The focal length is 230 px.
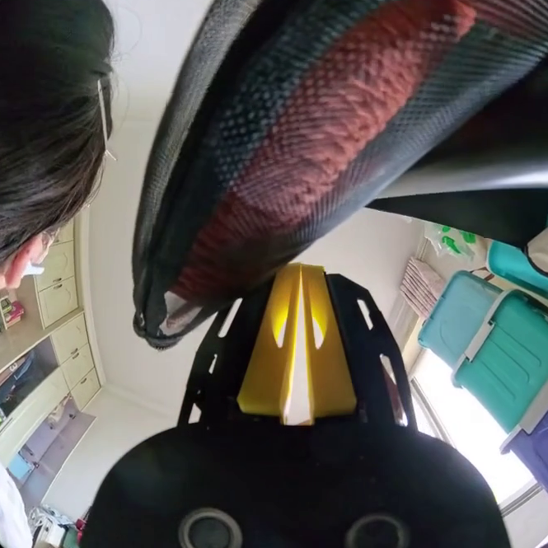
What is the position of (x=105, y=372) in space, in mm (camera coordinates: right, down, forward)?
(-2721, 1539, 2983)

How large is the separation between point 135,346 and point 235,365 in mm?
3418

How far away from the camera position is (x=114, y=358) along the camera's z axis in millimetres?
2874

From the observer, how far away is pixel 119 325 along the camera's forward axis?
268.2 centimetres

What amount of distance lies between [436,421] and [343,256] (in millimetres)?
2264

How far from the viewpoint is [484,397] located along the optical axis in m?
0.75

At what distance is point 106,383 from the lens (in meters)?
3.08

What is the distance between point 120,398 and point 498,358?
449.4cm

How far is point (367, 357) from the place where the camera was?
0.217 feet

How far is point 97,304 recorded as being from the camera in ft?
8.54

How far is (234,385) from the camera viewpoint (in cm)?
6.2

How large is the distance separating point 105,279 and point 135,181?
4.110ft

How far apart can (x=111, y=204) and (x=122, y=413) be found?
114.99 inches

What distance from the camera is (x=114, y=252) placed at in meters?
2.38

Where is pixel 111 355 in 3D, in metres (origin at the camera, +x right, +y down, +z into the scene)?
(-2.412, 1.185, 2.857)

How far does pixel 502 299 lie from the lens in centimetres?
85.0

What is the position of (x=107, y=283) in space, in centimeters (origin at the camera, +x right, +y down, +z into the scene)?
(-208.4, 11.9, 250.3)
